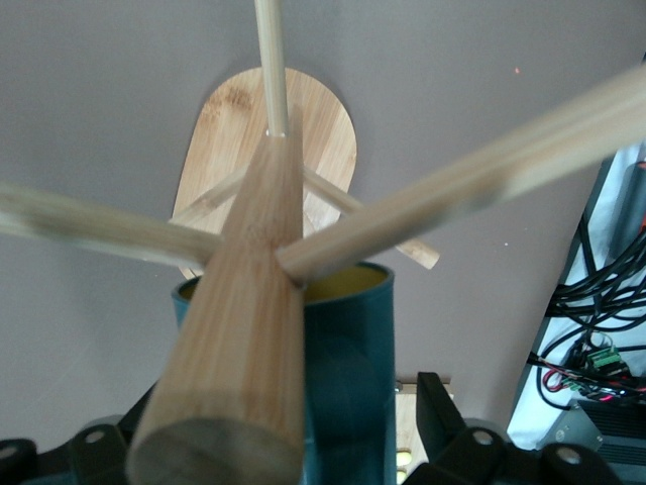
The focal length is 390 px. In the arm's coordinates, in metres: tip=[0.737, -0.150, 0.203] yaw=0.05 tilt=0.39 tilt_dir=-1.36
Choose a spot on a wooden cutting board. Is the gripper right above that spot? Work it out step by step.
Wooden cutting board: pixel (232, 121)
Where the gripper would land: (297, 211)
Offset right in the picture ≈ -0.046 m
Offset up in the picture ≈ 0.080 m
Picture right, in the arm's axes = (cos(yaw), sin(yaw)) = (cos(0.05), sin(0.05)) = (0.999, 0.050)
Picture up, in the arm's axes = (-sin(yaw), cos(yaw)) = (-0.050, 0.999)
Move = offset right × picture right + offset up × picture up = -0.046 × (0.999, 0.050) + 0.080 × (-0.050, 0.999) = (-0.050, 0.078) m
Goal = tip + move = (0.737, -0.150) + (-0.050, 0.078) = (0.687, -0.072) m
Distance to move = √((-0.050)² + 0.078²) = 0.093 m
Lined up (within 0.02 m)? 0.093 ≥ 0.02, so no
